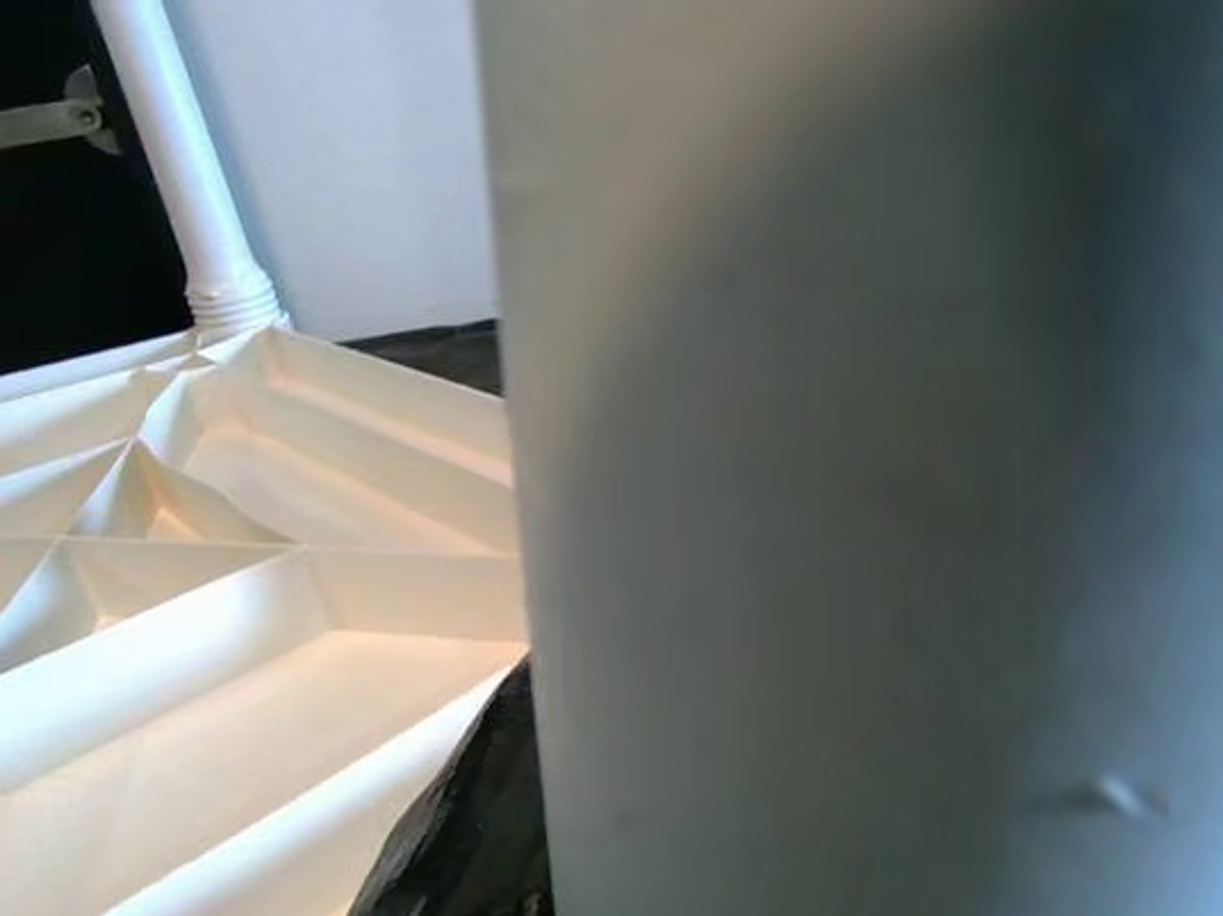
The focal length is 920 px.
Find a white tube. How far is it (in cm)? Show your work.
Pixel: (231, 290)
Opposite edges: (153, 172), (216, 151)
Size in pixels = √((216 - 153)² + (172 - 151)²) = 66 px
Real size ≈ 3.9 cm
Depth = focal length · real size / size in pixels = 920 · 3.9 / 66 = 54.4 cm
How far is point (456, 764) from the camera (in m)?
0.072
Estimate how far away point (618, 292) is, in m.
0.052
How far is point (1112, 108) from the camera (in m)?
0.042
